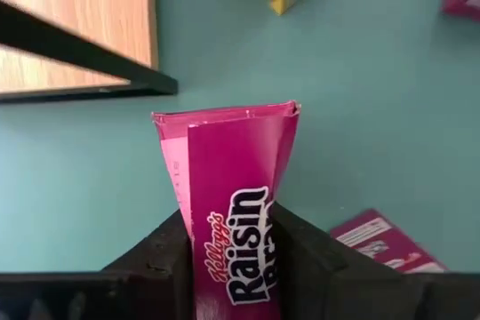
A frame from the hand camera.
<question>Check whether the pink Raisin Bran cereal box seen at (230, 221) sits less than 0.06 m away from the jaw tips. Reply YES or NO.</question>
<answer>YES</answer>
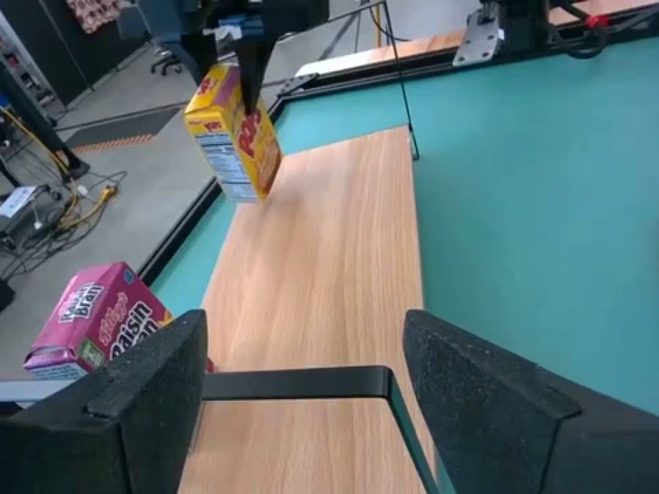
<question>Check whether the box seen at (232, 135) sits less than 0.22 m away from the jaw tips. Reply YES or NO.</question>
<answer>NO</answer>
